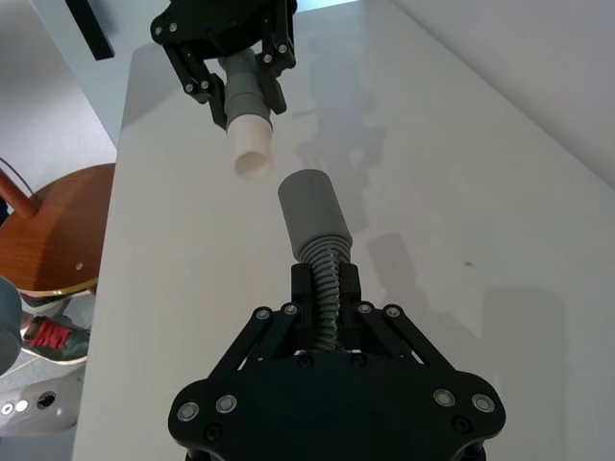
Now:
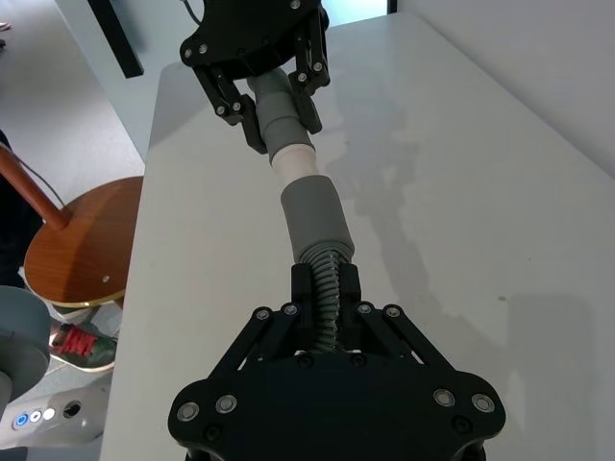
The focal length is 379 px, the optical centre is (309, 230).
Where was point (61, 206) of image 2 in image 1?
[29, 194]
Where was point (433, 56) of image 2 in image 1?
[406, 39]
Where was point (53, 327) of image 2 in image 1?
[24, 321]
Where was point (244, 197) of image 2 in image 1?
[220, 175]
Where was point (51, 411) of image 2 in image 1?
[24, 403]
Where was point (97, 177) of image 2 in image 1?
[67, 167]
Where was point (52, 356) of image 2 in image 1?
[23, 350]
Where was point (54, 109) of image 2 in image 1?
[18, 96]
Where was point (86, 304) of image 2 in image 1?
[59, 293]
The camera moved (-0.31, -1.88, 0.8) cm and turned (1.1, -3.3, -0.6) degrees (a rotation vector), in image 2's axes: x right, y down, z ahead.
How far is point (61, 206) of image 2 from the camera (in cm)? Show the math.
Match in image 1: (29, 194)
Lens distortion: small
With the camera's turn undone = (29, 194) rotated by (-1.1, 3.3, 0.6) degrees = (62, 200)
Shift in y = 200 − 206 = -6 px, too small to triangulate
Estimated depth ≈ 100.0 cm
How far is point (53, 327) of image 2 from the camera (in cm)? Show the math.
Match in image 1: (24, 321)
Lens distortion: small
With the camera's turn undone = (24, 321) rotated by (-1.1, 3.3, 0.6) degrees = (55, 322)
Shift in y = 322 − 327 = -5 px, too small to triangulate
Estimated depth ≈ 124.6 cm
